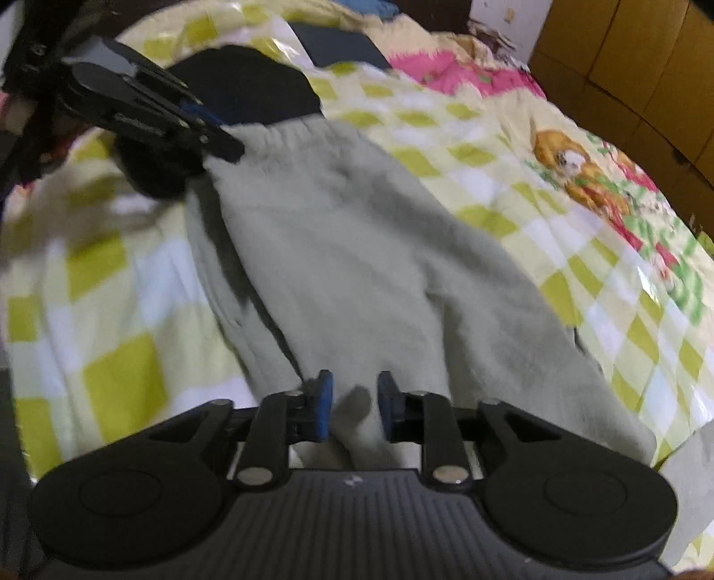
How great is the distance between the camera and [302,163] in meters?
0.24

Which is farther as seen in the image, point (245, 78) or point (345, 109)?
point (345, 109)

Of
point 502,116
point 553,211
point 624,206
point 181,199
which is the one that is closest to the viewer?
point 181,199

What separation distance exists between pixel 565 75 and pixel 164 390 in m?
2.48

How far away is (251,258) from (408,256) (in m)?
0.10

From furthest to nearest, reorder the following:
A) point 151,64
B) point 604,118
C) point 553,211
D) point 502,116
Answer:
point 604,118
point 502,116
point 553,211
point 151,64

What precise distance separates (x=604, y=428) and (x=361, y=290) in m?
0.17

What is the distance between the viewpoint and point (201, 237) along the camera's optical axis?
22.5cm

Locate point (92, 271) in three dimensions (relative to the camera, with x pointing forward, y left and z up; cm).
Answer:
(19.2, 19.4, 2.0)

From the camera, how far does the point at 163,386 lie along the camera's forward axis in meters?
0.16

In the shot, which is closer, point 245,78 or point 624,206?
point 245,78

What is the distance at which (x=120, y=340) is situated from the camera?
16.9 cm

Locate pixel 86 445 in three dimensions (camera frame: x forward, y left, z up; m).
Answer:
(0.131, 0.153, -0.085)

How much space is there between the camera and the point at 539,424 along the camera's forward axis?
7.0 cm

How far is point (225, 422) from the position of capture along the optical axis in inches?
3.04

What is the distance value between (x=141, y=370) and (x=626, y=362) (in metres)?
0.42

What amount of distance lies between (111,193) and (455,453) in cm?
34.8

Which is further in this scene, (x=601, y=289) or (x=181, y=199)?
(x=601, y=289)

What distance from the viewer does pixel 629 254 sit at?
378 mm

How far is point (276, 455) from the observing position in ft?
0.20

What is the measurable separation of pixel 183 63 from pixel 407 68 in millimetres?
549

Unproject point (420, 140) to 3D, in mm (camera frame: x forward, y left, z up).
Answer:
(405, -91, 212)

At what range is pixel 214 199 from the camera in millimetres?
243
